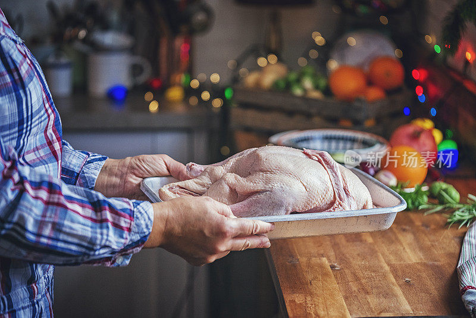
- narrower than 0.1 m, the orange at [405, 165]? Answer yes or no.
- Yes.
- Tell me the distance from the viewpoint to the metal baking tray at [321, 218].
- 0.96 m.
- What would a ruler say the metal baking tray at [321, 218] is, lengthwise?
- 0.34 m.
- Measure longest side of the wooden crate at [323, 106].
- 0.36 m.
